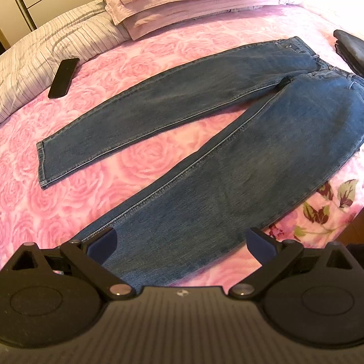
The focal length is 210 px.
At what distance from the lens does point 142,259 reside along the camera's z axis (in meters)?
0.320

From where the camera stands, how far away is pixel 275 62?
49.3cm

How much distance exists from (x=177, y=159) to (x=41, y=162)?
350 mm

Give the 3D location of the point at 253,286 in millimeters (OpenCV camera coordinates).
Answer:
(24, 36, 62)

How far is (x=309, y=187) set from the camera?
1.104 ft

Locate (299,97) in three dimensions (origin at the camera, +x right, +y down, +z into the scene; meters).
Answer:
(0.282, -0.200, 0.412)

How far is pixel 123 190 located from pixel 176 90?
0.911ft

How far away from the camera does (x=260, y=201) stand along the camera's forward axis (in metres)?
0.339

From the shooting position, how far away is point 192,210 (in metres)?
0.347

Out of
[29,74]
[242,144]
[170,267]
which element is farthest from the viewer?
[29,74]

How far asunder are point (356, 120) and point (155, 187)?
50.9cm

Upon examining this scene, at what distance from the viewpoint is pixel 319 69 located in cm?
47.4

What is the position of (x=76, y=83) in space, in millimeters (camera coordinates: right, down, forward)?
(-346, -320, 563)

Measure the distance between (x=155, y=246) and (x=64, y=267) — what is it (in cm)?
25.5

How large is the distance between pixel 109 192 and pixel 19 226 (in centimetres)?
26.5

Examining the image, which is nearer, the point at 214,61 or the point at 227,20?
the point at 214,61

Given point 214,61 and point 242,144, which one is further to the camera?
point 214,61

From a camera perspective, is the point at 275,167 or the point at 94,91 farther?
the point at 94,91

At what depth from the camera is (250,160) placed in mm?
374

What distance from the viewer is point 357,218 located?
0.299 meters

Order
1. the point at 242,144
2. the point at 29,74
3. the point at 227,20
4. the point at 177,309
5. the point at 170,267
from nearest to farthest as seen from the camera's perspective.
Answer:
the point at 177,309, the point at 170,267, the point at 242,144, the point at 29,74, the point at 227,20

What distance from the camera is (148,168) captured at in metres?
0.397

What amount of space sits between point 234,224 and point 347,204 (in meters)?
0.244
